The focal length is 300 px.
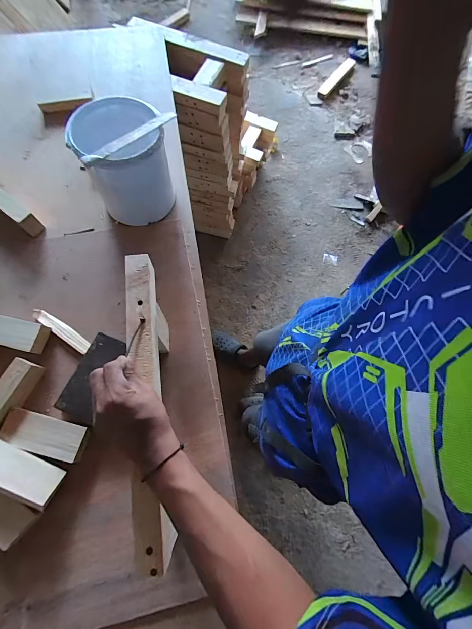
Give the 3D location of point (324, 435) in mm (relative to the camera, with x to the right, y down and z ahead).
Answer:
(94, 128, 315)

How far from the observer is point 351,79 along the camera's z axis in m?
2.031

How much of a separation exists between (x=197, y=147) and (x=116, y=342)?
33.75 inches

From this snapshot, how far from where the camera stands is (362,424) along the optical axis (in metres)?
0.234

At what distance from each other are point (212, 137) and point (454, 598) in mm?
1191

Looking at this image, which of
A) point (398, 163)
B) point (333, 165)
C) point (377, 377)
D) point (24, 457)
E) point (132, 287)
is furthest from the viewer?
point (333, 165)

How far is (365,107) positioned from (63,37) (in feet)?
6.163

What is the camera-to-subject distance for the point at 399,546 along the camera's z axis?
21.1cm

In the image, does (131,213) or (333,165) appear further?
(333,165)

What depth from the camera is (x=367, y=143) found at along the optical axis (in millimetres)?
1947

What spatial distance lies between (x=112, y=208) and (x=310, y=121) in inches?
72.46

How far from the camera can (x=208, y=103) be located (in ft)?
3.008

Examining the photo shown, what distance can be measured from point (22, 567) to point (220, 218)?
137.3 cm

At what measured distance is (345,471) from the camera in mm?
288

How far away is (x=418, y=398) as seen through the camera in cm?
19.0

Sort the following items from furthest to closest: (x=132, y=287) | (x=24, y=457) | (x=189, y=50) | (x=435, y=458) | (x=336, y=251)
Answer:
(x=336, y=251)
(x=189, y=50)
(x=24, y=457)
(x=132, y=287)
(x=435, y=458)

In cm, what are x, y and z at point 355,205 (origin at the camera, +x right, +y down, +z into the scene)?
(72.1, -66.1, 178.2)

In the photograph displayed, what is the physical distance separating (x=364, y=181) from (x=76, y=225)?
1.746 meters

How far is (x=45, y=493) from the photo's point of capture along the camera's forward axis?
1.628ft

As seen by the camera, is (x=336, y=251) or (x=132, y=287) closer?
(x=132, y=287)

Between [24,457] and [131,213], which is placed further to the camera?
[131,213]

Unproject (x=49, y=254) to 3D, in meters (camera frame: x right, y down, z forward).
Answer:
(-0.437, -0.141, 0.691)

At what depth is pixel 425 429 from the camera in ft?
0.586
